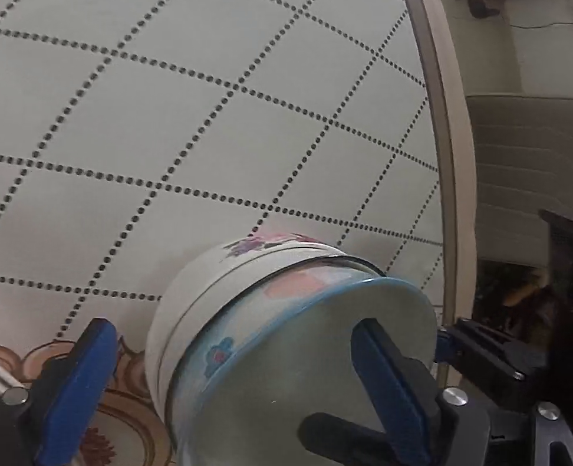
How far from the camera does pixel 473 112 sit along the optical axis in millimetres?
691

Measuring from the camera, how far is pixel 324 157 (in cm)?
21.0

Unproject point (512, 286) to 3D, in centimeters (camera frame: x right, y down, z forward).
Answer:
(106.3, 24.8, 143.7)

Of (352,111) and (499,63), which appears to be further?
(499,63)

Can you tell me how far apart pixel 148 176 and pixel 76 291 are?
67 millimetres

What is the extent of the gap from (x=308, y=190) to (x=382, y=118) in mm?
75

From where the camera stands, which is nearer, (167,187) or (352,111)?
(167,187)

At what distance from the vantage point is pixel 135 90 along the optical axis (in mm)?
145

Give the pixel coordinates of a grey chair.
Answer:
[547,176]

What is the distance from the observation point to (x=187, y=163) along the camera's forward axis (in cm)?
16.8

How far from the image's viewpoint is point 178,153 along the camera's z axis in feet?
0.539

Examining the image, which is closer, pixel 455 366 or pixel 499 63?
pixel 455 366

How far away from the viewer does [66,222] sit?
0.143 meters

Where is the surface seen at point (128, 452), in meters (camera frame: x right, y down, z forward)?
(-0.098, 0.147, 0.190)

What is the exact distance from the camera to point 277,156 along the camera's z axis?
7.60 inches

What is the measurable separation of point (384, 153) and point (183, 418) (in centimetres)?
20.2

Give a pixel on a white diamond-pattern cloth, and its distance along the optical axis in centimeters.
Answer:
(112, 87), 13.9 centimeters

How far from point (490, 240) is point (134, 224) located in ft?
2.742

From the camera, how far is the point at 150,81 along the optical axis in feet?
0.485
